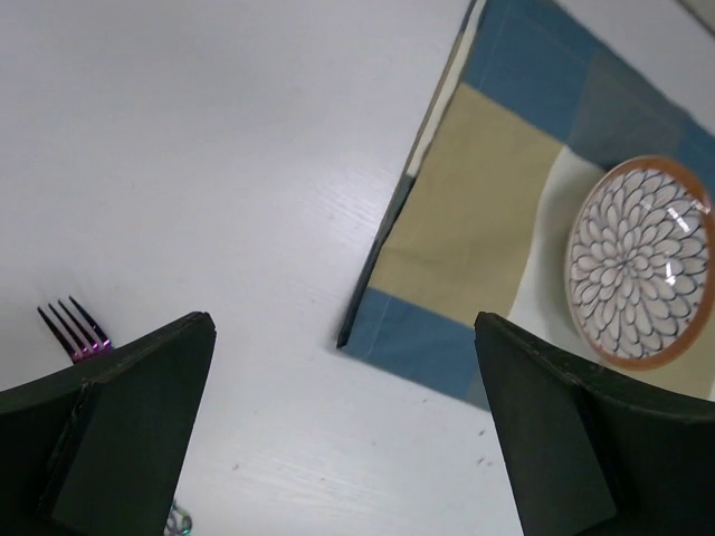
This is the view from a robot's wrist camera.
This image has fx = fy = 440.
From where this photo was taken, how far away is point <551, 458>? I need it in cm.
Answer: 9.3
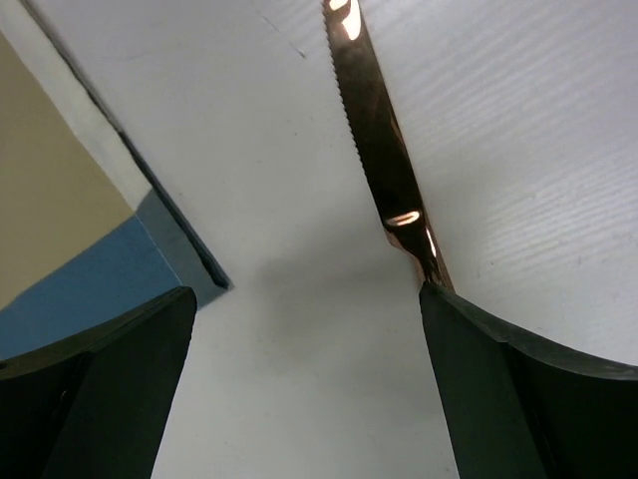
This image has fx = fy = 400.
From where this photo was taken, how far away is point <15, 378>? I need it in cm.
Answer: 6.5
